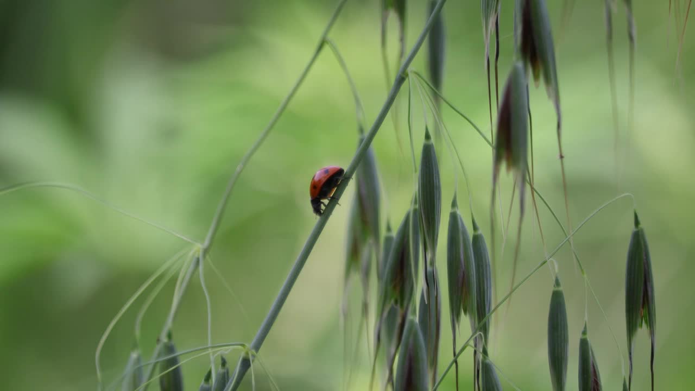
Check whether the distance from the camera to the green seed pod at 638,294 is below 20 cm. True or false?
True.
At what distance from the camera does point 425,235 appear? Use centimetres. Number only.
10.2
What is the distance between the camera and point 461,275? Use centimetres. Number only.
10.9
At what distance from the camera does point 542,76 appear? Use centimetres. Number only.
9.7
